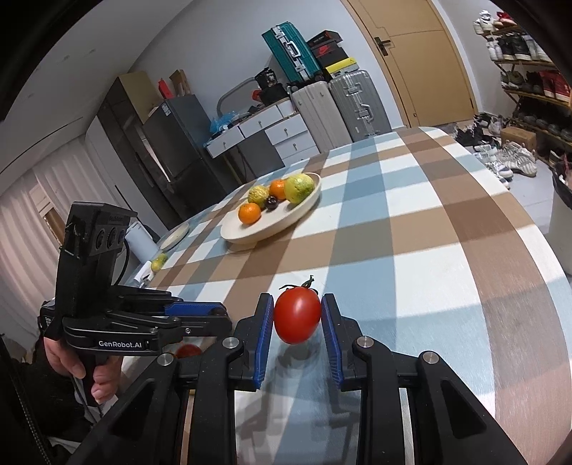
How far are the spot at pixel (440, 222) and the smooth red tomato located at (297, 315) from each other, in inches?
7
How far are the spot at pixel (252, 103) and the spot at pixel (251, 255) from each other, in inches?
88
How far are the spot at pixel (150, 128) and the spot at pixel (146, 151) from each other, in inches?
16
How far are the spot at pixel (181, 200) and the spot at pixel (162, 336) from each other, in inches?
109
Does the spot at pixel (150, 128) or the smooth red tomato located at (297, 315) sit farther from the camera?
spot at pixel (150, 128)
Please report the distance between the lens and the spot at pixel (252, 103). (Unit: inches)
75
Is the spot at pixel (181, 200) nearer to the point the photo was taken from than the spot at pixel (251, 255)? True or false?
False
